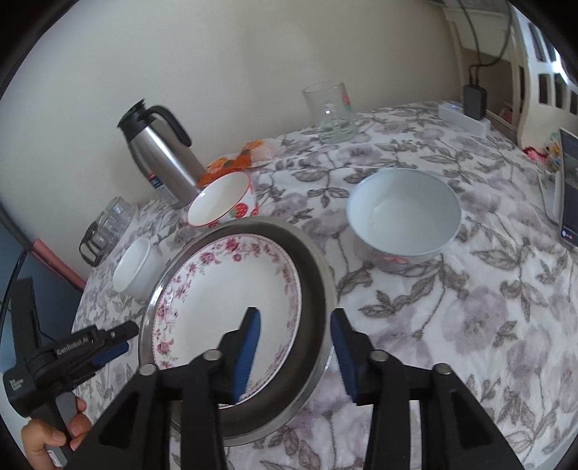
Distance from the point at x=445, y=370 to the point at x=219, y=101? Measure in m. 0.617
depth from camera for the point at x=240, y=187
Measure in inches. 13.1
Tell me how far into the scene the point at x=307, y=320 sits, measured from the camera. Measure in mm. 157
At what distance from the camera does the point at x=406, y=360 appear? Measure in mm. 155
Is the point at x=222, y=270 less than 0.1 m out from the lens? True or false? False.
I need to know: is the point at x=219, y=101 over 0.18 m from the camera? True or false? True.
